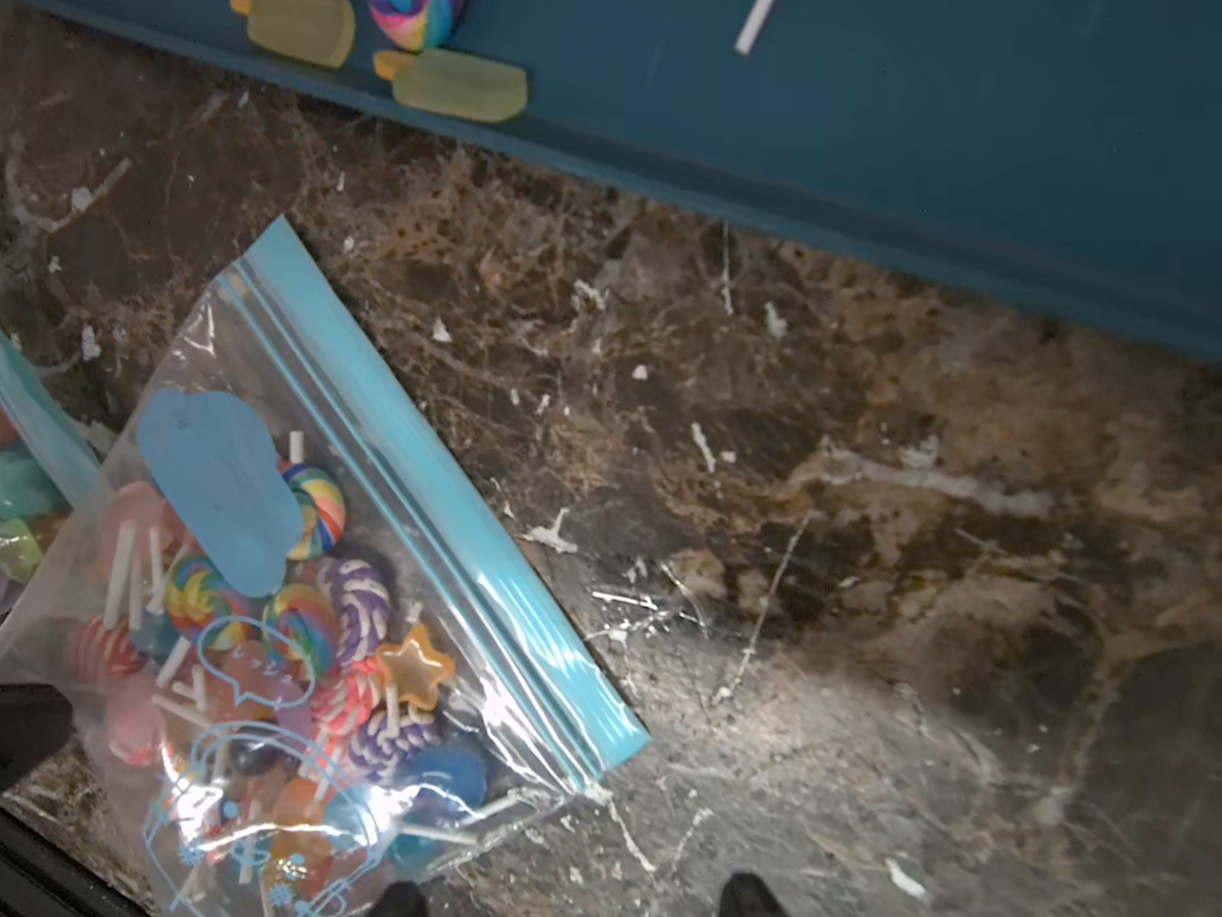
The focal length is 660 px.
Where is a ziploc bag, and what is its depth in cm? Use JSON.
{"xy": [338, 688], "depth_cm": 17.5}
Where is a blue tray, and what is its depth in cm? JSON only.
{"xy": [1201, 158], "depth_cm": 10.2}
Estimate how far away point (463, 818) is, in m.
0.182
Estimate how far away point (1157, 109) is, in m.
0.102
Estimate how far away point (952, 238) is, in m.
0.115
